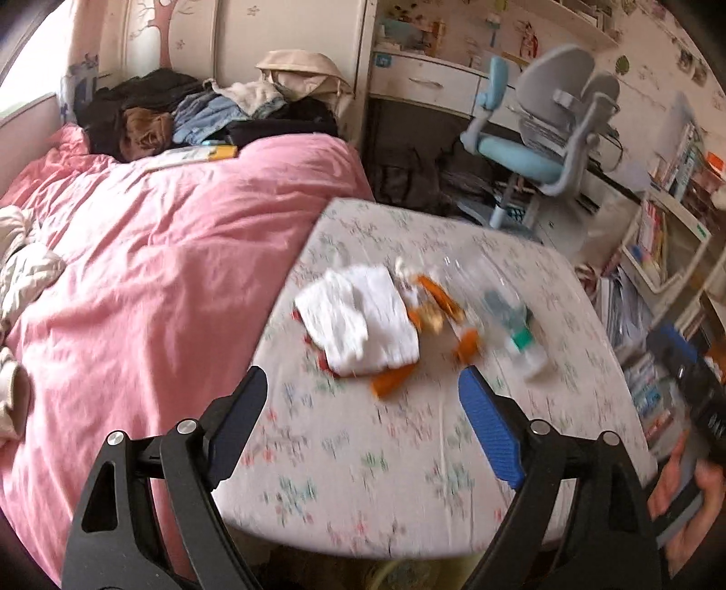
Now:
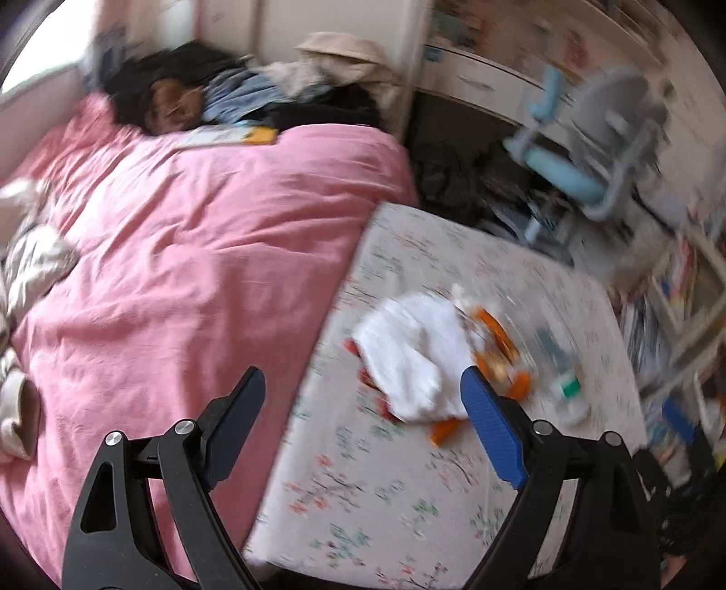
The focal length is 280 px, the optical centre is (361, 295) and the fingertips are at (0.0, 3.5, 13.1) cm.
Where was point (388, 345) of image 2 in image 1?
[324, 306]
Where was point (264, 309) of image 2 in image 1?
[220, 288]
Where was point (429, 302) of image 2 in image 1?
[364, 269]
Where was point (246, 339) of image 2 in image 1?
[204, 312]
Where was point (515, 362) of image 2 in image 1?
[461, 321]
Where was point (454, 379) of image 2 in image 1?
[390, 331]
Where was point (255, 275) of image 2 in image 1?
[212, 261]
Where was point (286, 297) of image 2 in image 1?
[239, 278]
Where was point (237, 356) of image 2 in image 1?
[195, 325]
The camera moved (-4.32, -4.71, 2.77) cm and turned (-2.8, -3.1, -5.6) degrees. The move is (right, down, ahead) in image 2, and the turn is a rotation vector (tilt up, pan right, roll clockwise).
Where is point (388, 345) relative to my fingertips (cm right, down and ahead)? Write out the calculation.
Match in image 1: (324, 306)
Lens distortion: small
Without the rotation = (324, 306) rotated by (2.8, 3.1, 5.6) degrees = (339, 289)
Shift in y = 289 − 345 = -56 px
Pixels from centre = 289 − 295 = -6 px
Depth = (focal length × move down − pixels from centre × move ahead) / shift = (280 × (-4.71) − (-6) × 2.77) / (-56) = (-1318.8 − (-16.62)) / (-56) = -1302.18 / (-56) = 23.3 cm
Right of the camera = (x − centre x) × depth / focal length = (388 − 361) × 23.3 / 280 = 2.2 cm
Down from the camera = (y − centre y) × depth / focal length = (345 − 295) × 23.3 / 280 = 4.2 cm
From the fingertips = (right, down, depth) − fingertips = (2.2, 4.2, 23.3) − (0.0, 3.5, 13.1) = (2.2, 0.7, 10.2) cm
If I closed now, would that point be between the fingertips? no
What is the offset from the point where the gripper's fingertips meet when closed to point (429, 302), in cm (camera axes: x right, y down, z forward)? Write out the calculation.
Match in image 1: (364, 269)
Lens distortion: small
Without the rotation = (364, 269) rotated by (2.8, 3.1, 5.6) degrees = (382, 256)
Shift in x = 382 − 429 = -47 px
Pixels from centre = 382 − 361 = 21 px
Depth = (focal length × move right − pixels from centre × move ahead) / shift = (280 × (-4.32) − 21 × 2.77) / (-47) = (-1209.6 − 58.17) / (-47) = -1267.77 / (-47) = 27.0 cm
Right of the camera = (x − centre x) × depth / focal length = (429 − 361) × 27.0 / 280 = 6.6 cm
Down from the camera = (y − centre y) × depth / focal length = (302 − 295) × 27.0 / 280 = 0.7 cm
From the fingertips = (right, down, depth) − fingertips = (6.6, 0.7, 27.0) − (0.0, 3.5, 13.1) = (6.6, -2.8, 13.9) cm
If I closed now, would that point be between the fingertips? no
